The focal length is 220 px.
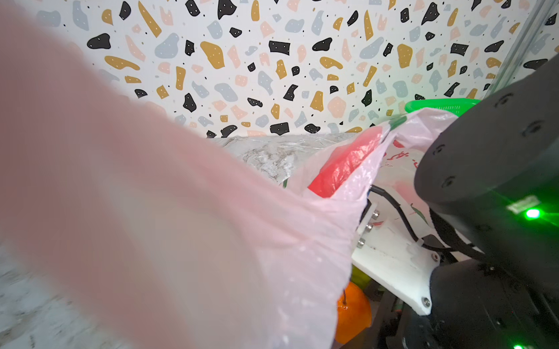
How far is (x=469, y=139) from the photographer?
0.311 feet

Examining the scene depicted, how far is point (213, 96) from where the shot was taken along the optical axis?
60.0 cm

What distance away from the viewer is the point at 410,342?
12.5 centimetres

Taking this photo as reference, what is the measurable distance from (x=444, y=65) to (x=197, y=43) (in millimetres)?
666

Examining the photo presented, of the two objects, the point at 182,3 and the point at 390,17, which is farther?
the point at 390,17

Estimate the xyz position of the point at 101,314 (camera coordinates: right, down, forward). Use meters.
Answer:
(-0.215, 0.158, 0.255)

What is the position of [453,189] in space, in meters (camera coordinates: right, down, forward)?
(0.067, 0.006, 0.086)

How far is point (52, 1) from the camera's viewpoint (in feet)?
1.489

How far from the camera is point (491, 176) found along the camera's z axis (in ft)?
0.248

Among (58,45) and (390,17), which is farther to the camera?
(390,17)

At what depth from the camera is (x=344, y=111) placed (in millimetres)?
683

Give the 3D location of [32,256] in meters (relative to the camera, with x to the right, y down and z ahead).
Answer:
(-0.356, 0.110, 0.310)

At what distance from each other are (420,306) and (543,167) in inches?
4.12

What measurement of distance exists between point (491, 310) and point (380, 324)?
6.1 centimetres

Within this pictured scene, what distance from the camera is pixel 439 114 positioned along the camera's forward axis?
131 mm

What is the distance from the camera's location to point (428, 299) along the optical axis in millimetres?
137

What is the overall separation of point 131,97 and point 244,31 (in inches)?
12.32

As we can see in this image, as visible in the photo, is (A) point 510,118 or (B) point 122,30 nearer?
(A) point 510,118

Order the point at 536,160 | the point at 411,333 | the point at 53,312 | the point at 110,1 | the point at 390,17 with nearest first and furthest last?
the point at 536,160 < the point at 411,333 < the point at 53,312 < the point at 110,1 < the point at 390,17

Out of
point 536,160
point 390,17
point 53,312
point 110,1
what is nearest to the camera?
point 536,160

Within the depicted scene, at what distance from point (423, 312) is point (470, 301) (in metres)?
0.026

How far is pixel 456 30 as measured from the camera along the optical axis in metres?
0.615

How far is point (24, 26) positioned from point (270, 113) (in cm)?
51.4
